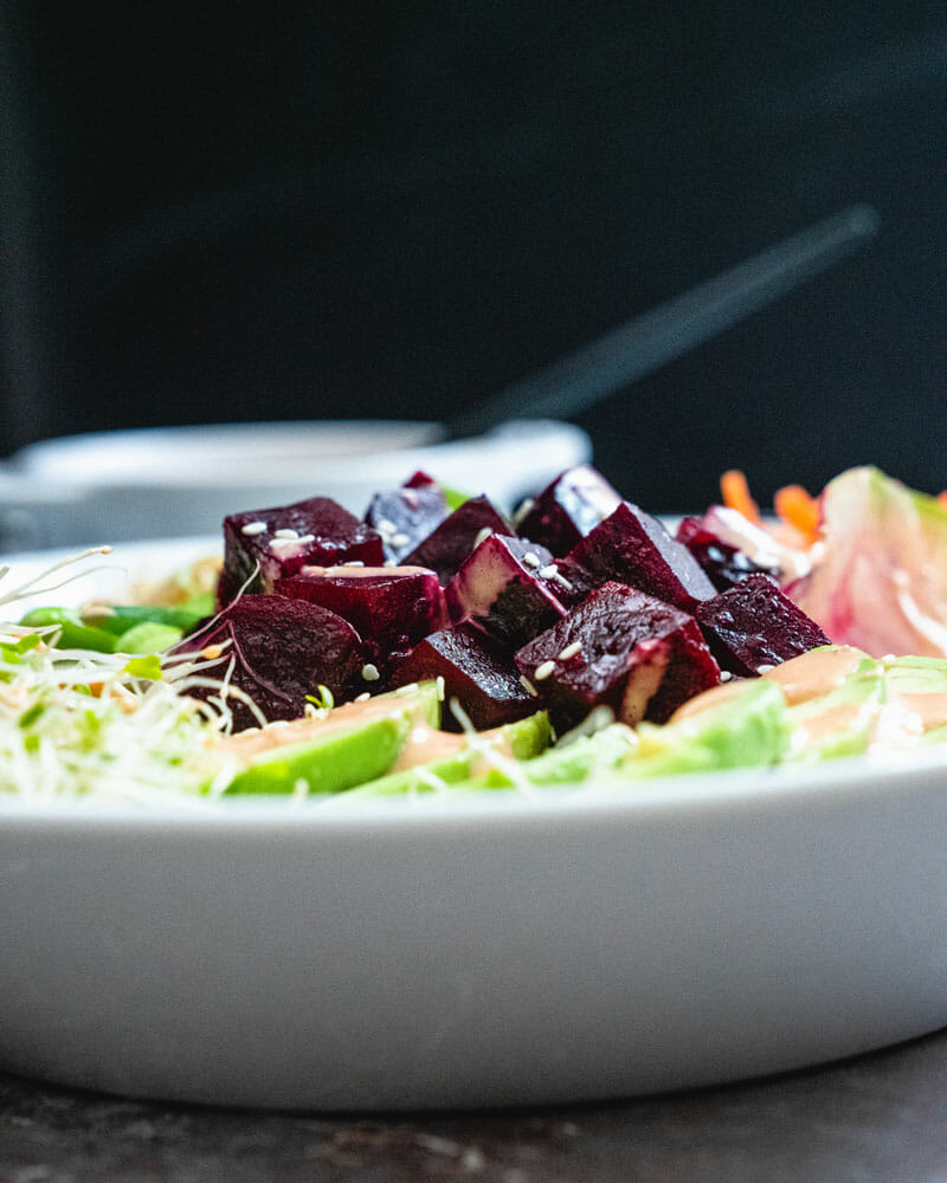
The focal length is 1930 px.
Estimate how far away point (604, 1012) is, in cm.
25.3
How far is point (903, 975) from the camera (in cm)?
26.5
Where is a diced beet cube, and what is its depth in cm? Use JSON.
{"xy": [619, 659], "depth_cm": 30.1}
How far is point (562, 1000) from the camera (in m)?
0.252
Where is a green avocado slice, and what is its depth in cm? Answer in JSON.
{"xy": [334, 745], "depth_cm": 27.2}
